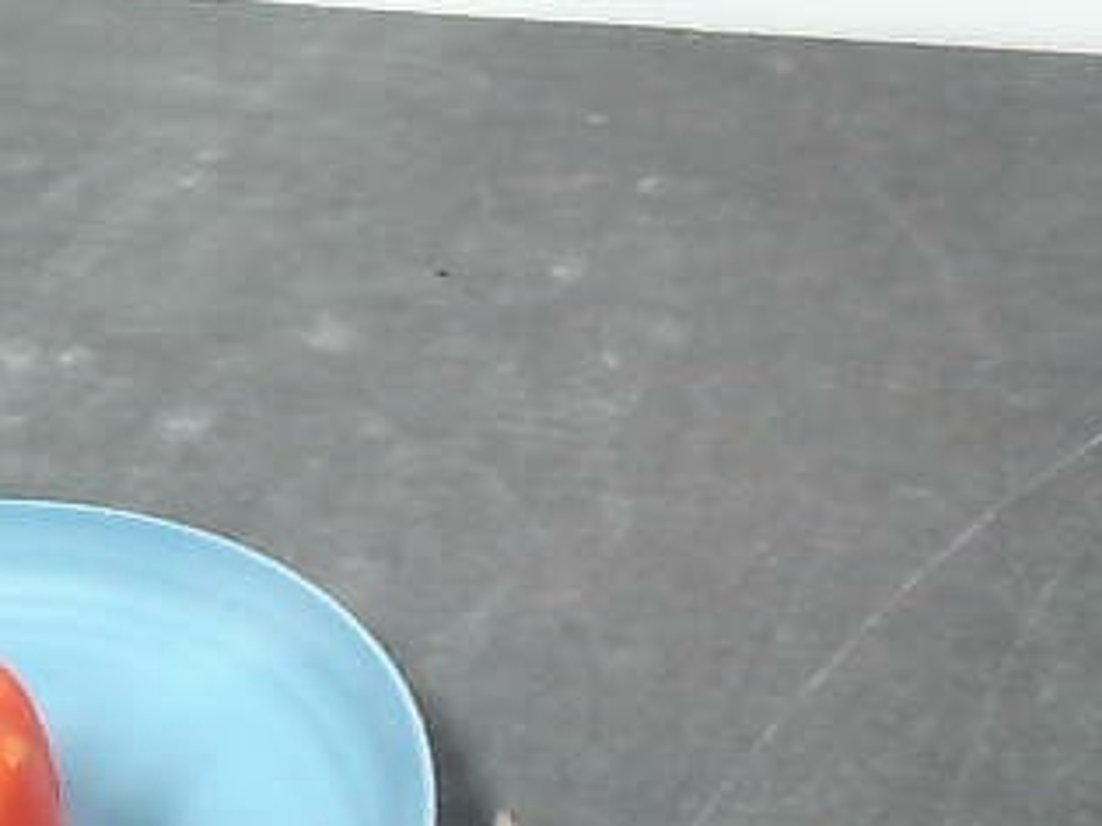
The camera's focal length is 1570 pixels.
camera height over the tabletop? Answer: 21.3cm
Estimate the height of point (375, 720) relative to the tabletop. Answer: 1.6cm
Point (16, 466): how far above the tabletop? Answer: 0.0cm
